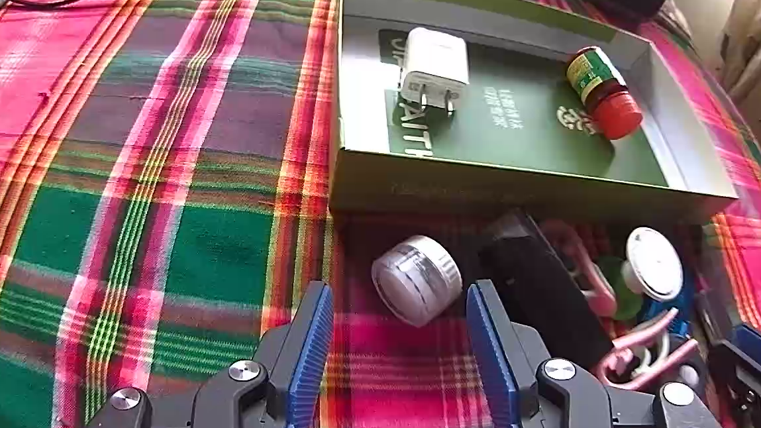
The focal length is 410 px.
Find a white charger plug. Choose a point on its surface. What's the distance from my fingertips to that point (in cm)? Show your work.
Where the fingertips would meet: pixel (396, 292), depth ≈ 13.1 cm
White charger plug: pixel (434, 65), depth ≈ 19.5 cm
Forward = object depth - fingertip depth = 19.5 - 13.1 = 6.4 cm
Right of the fingertips ≈ 1.9 cm
Down from the fingertips ≈ -9.4 cm
Distance = √(forward² + right² + down²) = √(6.4² + 1.9² + (-9.4)²) = 11.5 cm
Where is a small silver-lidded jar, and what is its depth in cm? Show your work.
Position in the image: (416, 279)
Opposite edges: (393, 247), (442, 312)
Span in the image = √((442 - 393)² + (312 - 247)²) = 81 px
True span ≈ 2.7 cm
Distance = focal length × true span / span in the image = 410 × 2.7 / 81 = 13.7 cm
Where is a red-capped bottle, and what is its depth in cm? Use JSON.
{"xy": [603, 92], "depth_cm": 21.7}
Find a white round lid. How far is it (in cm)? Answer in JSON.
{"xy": [654, 264], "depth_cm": 14.4}
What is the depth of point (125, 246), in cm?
12.8
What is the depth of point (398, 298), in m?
0.13
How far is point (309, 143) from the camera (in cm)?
17.6
